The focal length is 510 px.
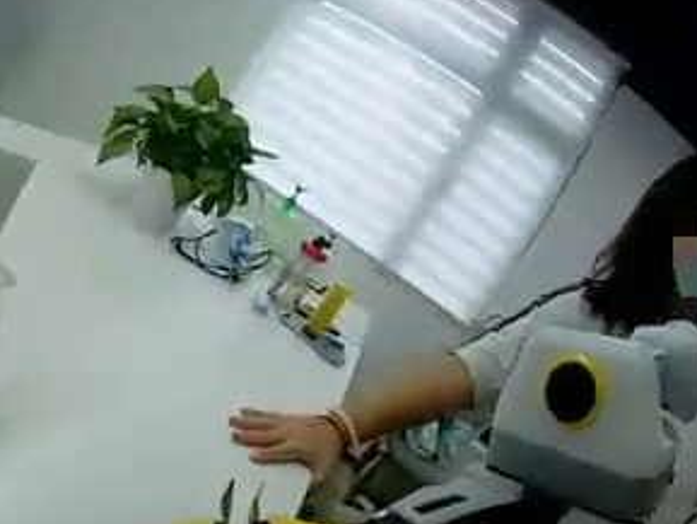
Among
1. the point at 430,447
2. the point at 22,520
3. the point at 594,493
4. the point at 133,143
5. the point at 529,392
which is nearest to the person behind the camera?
the point at 594,493

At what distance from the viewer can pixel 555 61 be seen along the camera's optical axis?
2525 mm

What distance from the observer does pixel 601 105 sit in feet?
8.27

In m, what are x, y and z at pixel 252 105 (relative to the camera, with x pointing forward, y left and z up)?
(2.566, 0.481, 0.828)

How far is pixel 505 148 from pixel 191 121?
1920 mm

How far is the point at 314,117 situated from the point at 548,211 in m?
1.31

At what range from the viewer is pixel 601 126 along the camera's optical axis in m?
2.52

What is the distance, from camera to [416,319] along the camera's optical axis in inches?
99.67

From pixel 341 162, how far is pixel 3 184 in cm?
235.6

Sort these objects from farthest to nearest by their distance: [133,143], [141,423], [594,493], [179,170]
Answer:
1. [133,143]
2. [179,170]
3. [141,423]
4. [594,493]

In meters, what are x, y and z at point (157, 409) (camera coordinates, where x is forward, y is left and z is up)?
(0.466, 0.186, -0.147)

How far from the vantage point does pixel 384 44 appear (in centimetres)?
254.9

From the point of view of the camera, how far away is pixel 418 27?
8.349 ft

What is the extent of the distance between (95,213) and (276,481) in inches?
26.95

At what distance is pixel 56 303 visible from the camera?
50.8cm

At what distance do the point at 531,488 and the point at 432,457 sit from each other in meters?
1.60

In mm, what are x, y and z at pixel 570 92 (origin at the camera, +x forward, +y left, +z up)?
(2527, -1261, 915)

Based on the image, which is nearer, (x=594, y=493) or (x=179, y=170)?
(x=594, y=493)

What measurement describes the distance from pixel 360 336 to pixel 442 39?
5.968 feet

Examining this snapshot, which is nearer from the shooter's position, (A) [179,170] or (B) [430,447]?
(A) [179,170]

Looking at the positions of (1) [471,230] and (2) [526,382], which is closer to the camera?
(2) [526,382]

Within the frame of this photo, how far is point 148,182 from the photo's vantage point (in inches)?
43.29

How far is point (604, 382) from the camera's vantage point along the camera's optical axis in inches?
6.55
